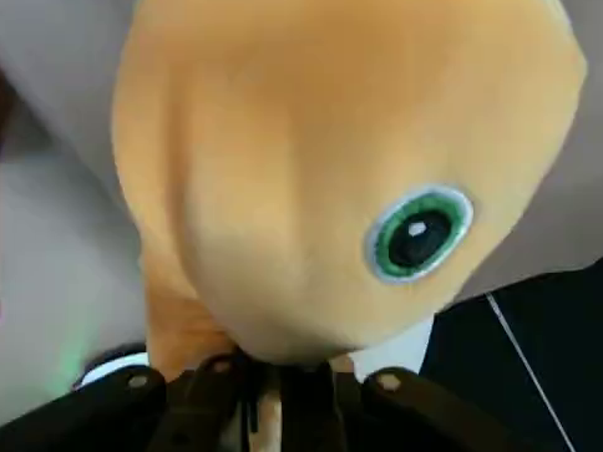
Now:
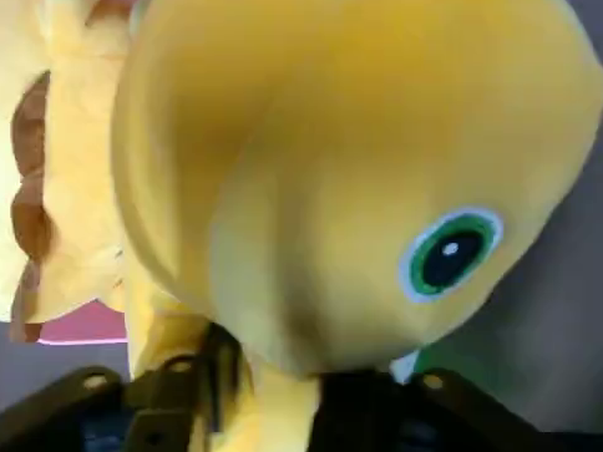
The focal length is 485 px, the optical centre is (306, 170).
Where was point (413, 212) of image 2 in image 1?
moved
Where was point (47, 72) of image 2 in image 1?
out of view
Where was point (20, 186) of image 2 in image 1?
out of view
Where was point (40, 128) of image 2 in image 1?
out of view
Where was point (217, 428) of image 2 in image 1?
moved
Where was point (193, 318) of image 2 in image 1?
moved
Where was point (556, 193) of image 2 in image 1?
moved
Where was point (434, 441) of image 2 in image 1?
on the gripper
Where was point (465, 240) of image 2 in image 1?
on the gripper
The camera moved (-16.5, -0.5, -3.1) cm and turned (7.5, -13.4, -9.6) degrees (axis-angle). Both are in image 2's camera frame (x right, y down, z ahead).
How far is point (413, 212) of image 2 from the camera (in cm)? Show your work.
Same point in image 1: it moved, so can't triangulate
Depth ≈ 9.3 cm
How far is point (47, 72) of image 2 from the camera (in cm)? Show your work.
Same point in image 1: out of view, so can't triangulate
Depth ≈ 15.6 cm
